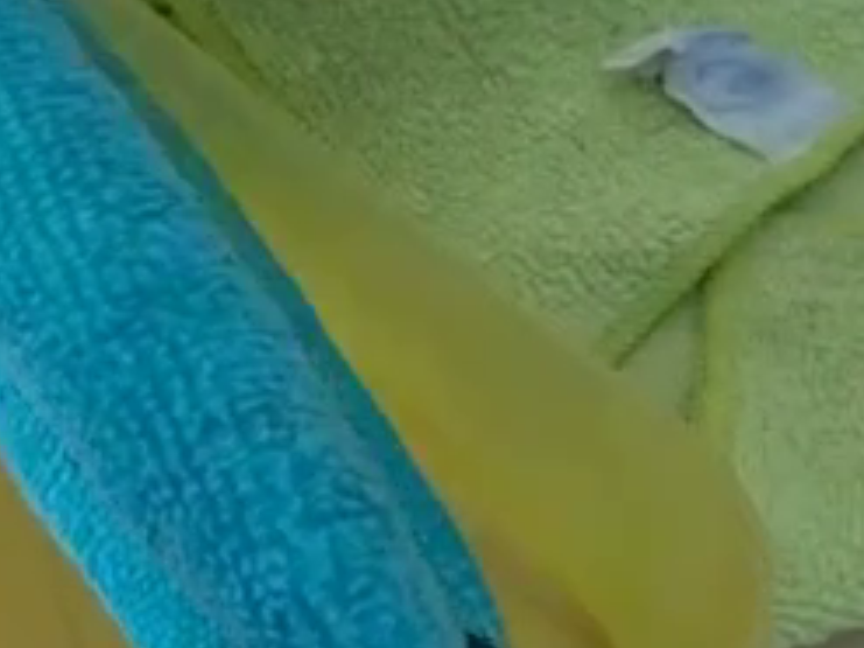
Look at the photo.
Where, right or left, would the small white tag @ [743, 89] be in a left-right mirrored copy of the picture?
left
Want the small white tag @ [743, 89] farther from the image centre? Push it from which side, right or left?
left
